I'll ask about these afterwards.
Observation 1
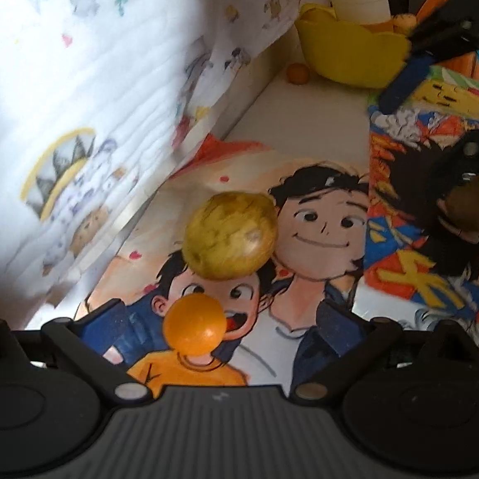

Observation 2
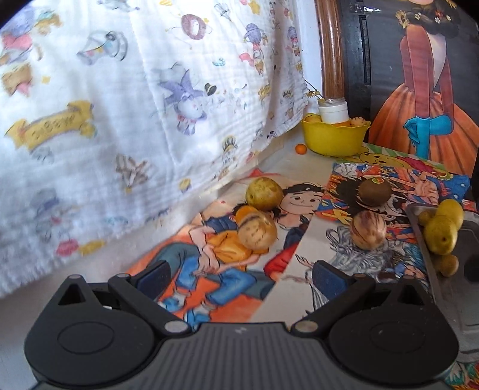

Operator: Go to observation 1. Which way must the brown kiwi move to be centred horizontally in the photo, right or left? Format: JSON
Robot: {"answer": "left"}
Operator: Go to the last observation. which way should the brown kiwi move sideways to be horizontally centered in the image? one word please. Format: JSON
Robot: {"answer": "left"}
